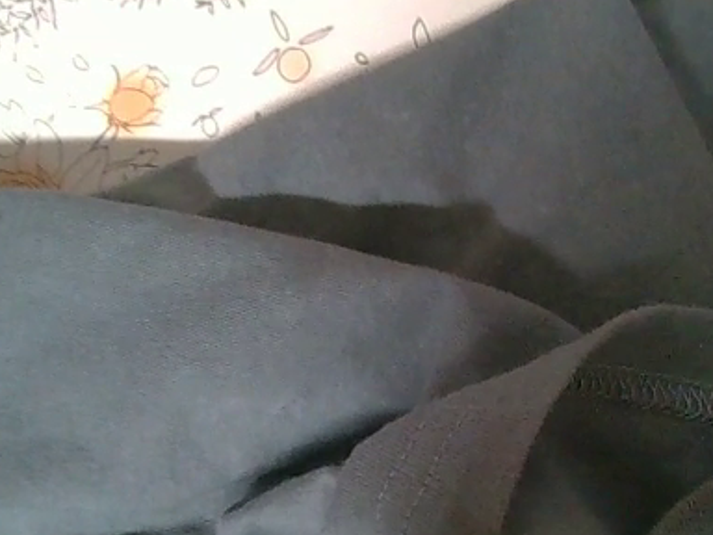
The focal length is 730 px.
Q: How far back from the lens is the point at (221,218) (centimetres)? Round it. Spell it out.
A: nineteen centimetres
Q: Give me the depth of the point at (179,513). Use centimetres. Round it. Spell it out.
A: seventeen centimetres
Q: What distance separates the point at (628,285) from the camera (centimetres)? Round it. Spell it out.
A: fifteen centimetres
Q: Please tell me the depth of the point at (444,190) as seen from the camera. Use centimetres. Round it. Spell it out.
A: seventeen centimetres
